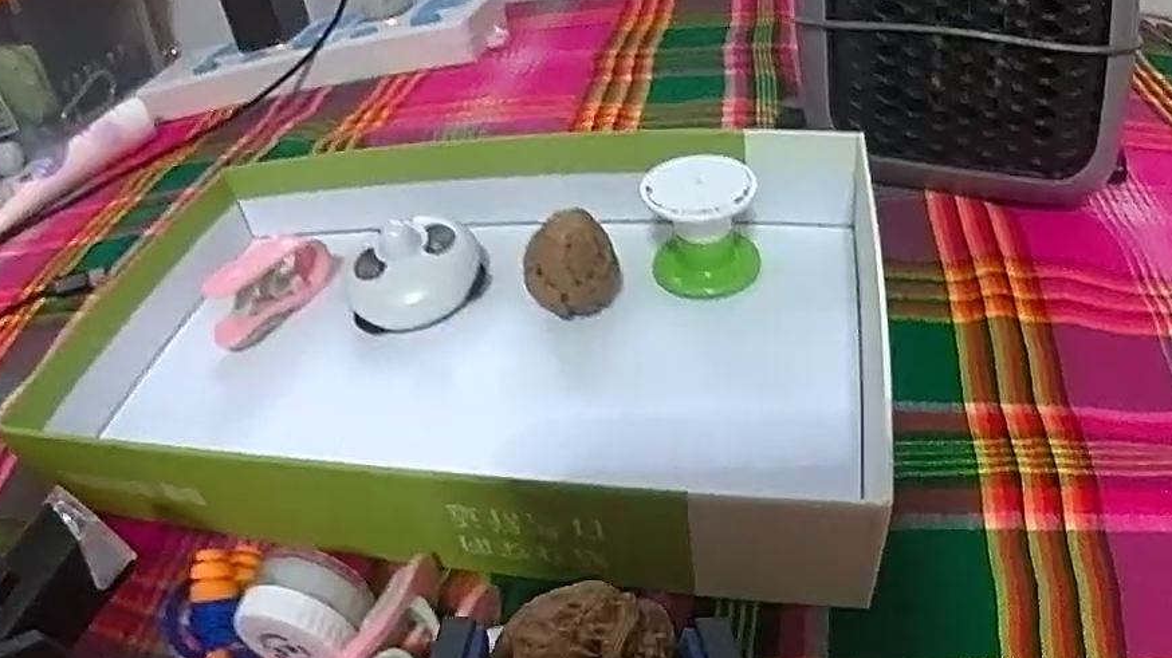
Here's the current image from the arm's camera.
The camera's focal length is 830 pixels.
1. Was the camera aimed too far left to have the small orange-and-blue toy at 204,603 centred?
No.
2. Suppose you list the objects from nearest to farthest relative to the camera. Is the white rounded gadget at 420,271 listed later than the small orange-and-blue toy at 204,603?
Yes.
3. Discarding the one that sits lower in the picture, which of the white rounded gadget at 420,271 or the small orange-and-blue toy at 204,603 is kept?
The white rounded gadget.
4. If this photo were mirrored side-to-side, on which side of centre would the small orange-and-blue toy at 204,603 be: left or right?
Right.
5. Suppose a sound pulse were emitted from the camera. Which would it hit later, the small orange-and-blue toy at 204,603 or the white rounded gadget at 420,271?
The white rounded gadget.
